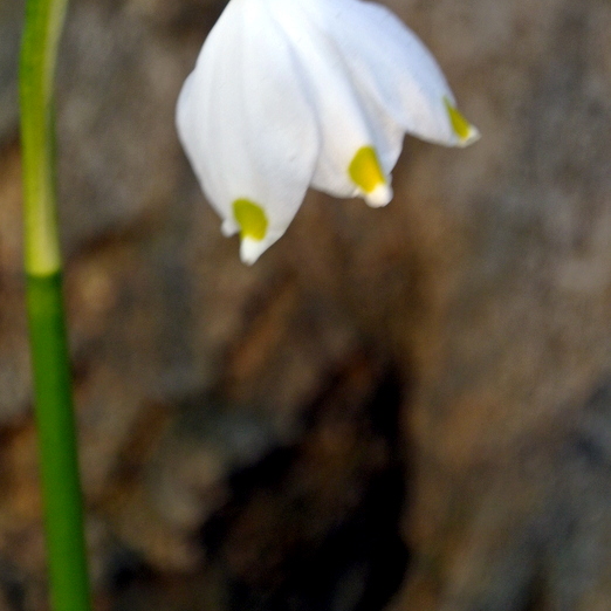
How far from the white petal at <249, 118> is the white flower bell at <306, 104>? Report lengths in mm. Digits only. 5
I want to know how far the white petal at <249, 118> is from the camera. Report lengths in mm. Digits only. 108
